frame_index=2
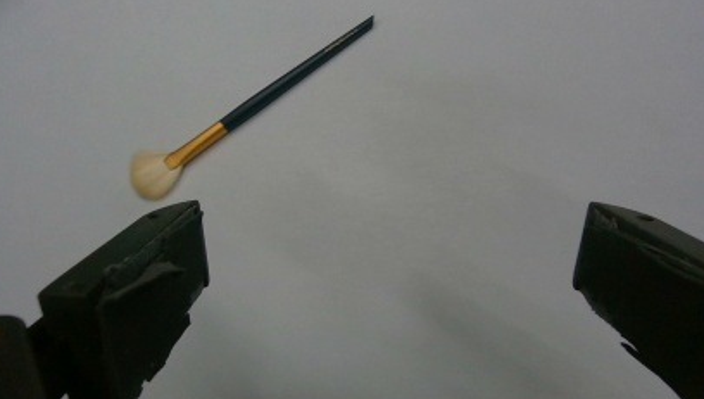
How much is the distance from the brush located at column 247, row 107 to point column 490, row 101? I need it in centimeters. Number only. 12.9
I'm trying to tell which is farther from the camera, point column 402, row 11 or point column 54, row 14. point column 54, row 14
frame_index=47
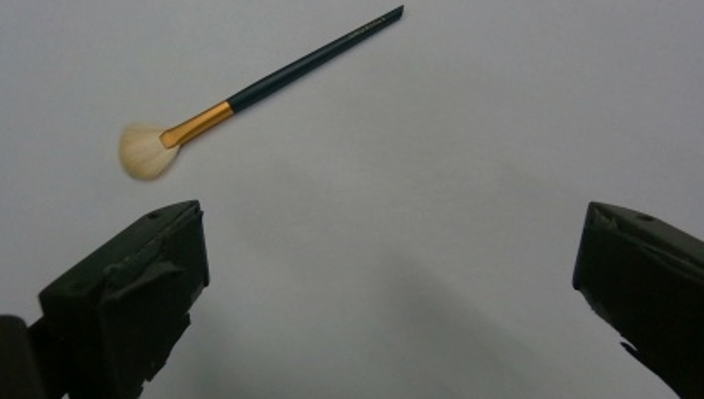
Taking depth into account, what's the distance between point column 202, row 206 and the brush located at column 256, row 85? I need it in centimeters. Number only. 6.5
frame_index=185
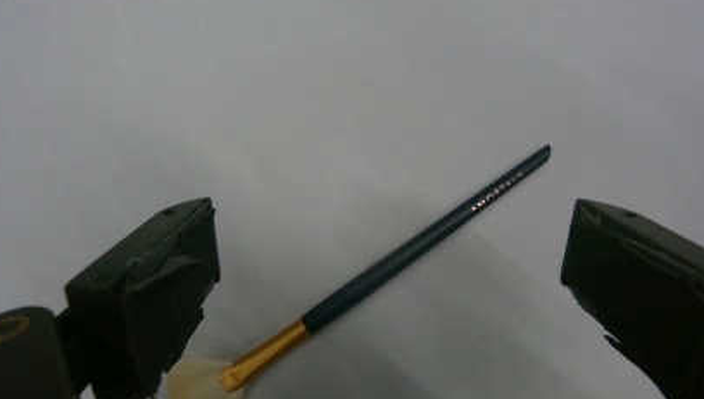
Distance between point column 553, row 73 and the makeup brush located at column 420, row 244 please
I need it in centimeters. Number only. 8.4
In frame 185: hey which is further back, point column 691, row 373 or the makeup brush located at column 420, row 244 makeup brush located at column 420, row 244
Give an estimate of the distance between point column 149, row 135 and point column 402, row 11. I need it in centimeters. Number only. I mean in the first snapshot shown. 16.8
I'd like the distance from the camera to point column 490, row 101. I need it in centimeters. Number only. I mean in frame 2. 18.8
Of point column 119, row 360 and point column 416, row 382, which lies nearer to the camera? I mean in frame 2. point column 119, row 360
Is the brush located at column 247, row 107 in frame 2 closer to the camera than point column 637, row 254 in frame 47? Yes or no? no
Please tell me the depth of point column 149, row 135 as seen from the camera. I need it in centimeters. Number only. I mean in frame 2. 21.7
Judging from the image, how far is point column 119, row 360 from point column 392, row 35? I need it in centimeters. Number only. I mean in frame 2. 20.8
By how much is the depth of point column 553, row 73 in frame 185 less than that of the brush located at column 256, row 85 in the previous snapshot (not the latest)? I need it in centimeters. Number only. 4.3
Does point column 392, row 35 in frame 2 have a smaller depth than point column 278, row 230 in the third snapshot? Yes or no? no
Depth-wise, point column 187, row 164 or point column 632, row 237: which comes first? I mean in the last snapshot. point column 632, row 237
